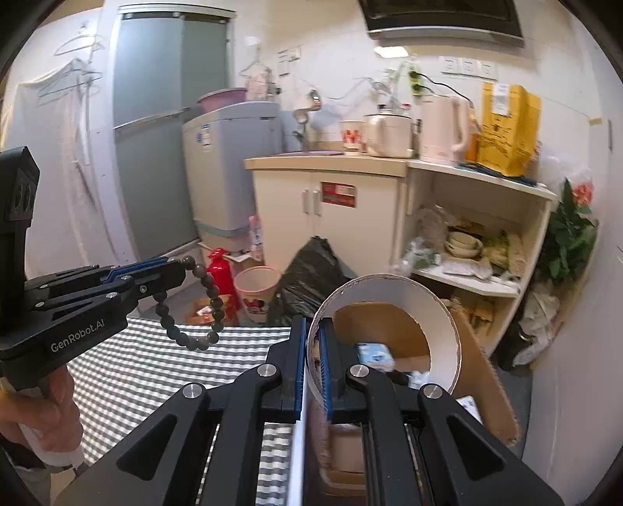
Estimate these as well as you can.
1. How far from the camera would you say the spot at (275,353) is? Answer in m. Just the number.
0.093
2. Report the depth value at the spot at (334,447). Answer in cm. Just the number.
29.1
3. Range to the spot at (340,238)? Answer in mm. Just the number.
919
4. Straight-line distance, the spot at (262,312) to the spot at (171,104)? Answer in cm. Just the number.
139.9
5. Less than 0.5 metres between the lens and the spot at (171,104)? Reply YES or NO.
NO.
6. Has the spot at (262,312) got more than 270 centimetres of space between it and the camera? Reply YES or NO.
NO.
